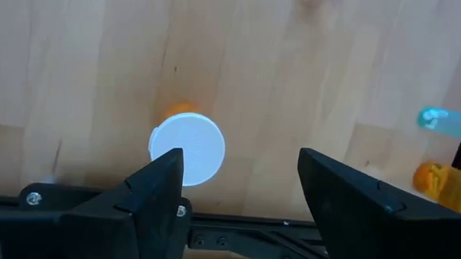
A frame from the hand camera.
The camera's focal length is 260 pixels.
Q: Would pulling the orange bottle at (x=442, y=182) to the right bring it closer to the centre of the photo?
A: no
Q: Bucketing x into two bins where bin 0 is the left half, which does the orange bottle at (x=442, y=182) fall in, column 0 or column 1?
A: column 1
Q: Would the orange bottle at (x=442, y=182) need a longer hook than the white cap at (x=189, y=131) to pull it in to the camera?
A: yes
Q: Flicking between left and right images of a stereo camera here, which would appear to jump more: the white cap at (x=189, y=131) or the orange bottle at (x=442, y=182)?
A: the white cap
